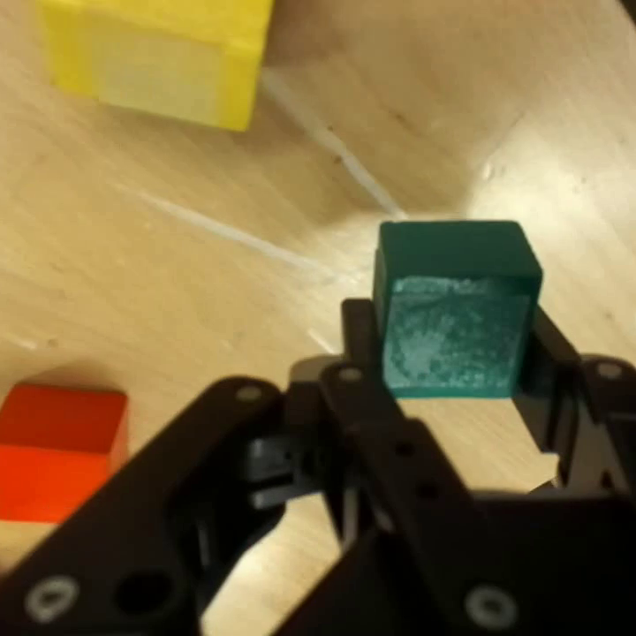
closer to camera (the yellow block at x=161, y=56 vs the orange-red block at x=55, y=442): yellow block
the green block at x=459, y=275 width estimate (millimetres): 33
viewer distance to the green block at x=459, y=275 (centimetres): 13
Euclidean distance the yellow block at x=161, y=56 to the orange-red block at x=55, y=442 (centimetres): 12
